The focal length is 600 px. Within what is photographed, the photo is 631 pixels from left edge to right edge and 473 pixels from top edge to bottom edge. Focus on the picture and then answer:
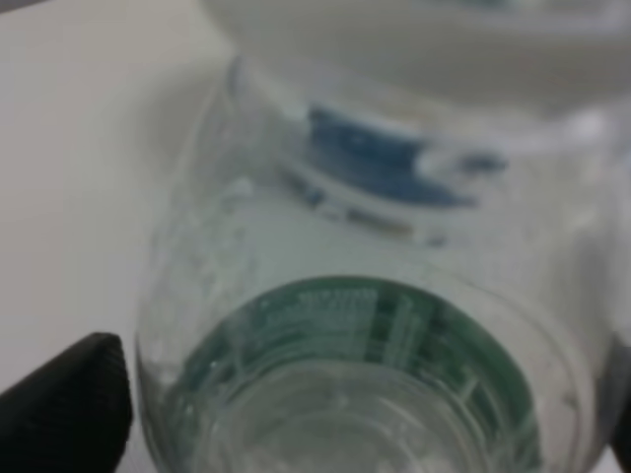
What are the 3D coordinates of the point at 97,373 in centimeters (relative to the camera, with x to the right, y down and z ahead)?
(-3.7, 2.2, 10.1)

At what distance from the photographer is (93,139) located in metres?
0.278

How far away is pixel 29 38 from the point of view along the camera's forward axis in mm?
332

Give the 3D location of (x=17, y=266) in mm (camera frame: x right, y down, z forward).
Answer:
(-112, 10, 222)

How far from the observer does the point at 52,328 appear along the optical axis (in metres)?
0.205

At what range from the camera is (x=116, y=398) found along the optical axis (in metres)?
0.101

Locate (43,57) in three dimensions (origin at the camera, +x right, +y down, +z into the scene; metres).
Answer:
(-0.147, -0.097, 0.321)

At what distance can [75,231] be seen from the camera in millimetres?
237

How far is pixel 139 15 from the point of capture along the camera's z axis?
0.359m

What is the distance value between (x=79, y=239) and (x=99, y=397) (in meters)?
0.151

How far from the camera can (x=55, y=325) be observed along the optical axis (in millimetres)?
206

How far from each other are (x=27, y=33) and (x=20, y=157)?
4.35 inches

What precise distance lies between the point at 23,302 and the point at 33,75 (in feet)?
0.493

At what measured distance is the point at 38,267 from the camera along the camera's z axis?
223 mm

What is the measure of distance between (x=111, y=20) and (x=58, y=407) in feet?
1.035

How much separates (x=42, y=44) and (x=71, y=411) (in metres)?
0.295

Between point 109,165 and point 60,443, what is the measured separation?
0.199 meters

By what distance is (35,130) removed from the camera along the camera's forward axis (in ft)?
0.914
